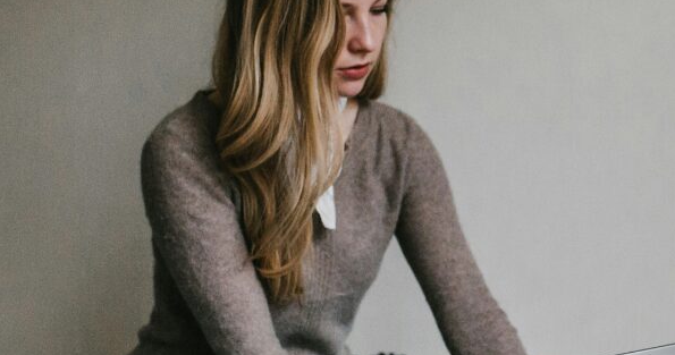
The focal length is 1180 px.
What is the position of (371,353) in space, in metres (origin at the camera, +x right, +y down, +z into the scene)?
(0.06, 0.31, 2.05)

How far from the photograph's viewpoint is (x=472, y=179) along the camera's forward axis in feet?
6.44

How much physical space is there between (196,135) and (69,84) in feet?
3.07

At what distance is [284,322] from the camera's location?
4.61 feet

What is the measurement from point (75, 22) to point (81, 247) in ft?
1.37

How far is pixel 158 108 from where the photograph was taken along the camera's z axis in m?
2.17

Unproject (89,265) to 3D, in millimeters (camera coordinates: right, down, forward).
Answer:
(-466, 167, 2254)

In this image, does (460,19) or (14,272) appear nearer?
(460,19)

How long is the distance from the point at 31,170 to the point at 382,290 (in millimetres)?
727

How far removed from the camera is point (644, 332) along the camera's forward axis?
1863 millimetres

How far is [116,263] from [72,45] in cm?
41

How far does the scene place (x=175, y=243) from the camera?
1.32 meters

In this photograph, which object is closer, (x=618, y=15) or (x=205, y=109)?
(x=205, y=109)

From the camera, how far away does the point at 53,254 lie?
228 cm

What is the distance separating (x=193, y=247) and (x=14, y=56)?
1.10 m

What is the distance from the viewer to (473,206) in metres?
1.96

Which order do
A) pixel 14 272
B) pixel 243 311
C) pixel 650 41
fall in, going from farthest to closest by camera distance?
pixel 14 272, pixel 650 41, pixel 243 311

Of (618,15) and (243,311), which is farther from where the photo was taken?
(618,15)

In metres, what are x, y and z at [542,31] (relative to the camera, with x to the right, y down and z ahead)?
(0.33, -0.24, 1.89)

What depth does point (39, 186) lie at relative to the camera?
7.45ft

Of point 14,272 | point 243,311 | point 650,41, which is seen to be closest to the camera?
point 243,311

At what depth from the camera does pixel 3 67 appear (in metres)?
2.28

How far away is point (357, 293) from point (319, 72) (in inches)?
11.3
